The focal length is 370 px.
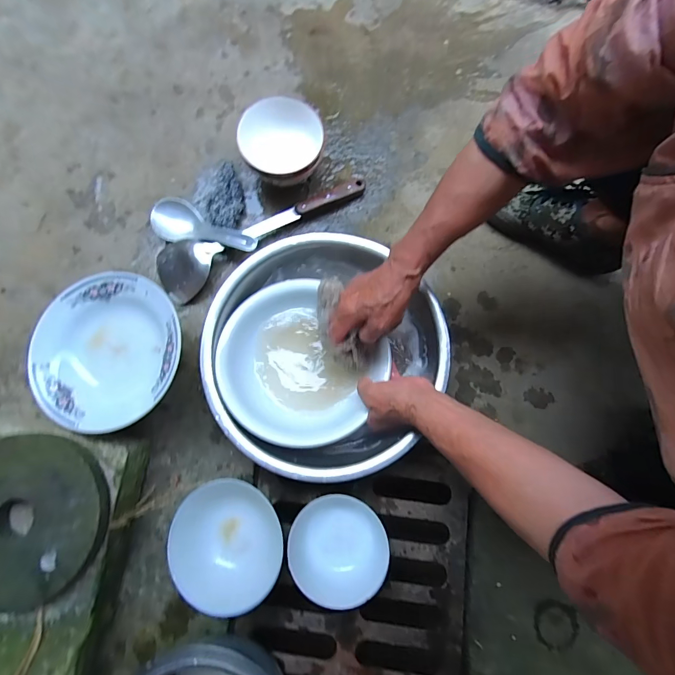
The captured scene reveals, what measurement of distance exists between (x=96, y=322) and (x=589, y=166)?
580 millimetres

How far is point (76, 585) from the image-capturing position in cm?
45.3

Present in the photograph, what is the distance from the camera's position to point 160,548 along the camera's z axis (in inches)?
20.63

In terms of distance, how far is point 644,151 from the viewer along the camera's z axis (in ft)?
0.962

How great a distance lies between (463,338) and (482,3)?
25.81 inches

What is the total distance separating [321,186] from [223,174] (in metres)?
0.158

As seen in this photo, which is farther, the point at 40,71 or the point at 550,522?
the point at 40,71

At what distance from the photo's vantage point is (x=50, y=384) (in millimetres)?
468

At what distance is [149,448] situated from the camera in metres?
0.538

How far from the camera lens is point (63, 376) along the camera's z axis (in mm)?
470

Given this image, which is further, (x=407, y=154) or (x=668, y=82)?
(x=407, y=154)

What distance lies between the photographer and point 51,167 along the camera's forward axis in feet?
2.050

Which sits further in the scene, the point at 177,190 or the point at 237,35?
the point at 237,35

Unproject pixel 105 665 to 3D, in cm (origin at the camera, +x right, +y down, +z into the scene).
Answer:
(-30.2, 42.6, 49.0)

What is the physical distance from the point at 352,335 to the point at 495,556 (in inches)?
15.34

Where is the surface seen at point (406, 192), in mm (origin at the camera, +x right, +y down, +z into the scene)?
(117, -245, 617)

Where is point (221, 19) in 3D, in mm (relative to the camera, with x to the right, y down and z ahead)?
(-218, -599, 681)

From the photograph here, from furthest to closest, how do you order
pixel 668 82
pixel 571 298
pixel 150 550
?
pixel 571 298
pixel 150 550
pixel 668 82

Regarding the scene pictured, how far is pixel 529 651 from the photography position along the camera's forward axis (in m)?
0.498

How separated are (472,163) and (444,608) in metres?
0.547

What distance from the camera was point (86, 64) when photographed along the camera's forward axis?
66.1 cm

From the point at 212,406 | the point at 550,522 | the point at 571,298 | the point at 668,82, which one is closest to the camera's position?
the point at 668,82

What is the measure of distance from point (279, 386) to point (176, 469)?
0.199 meters
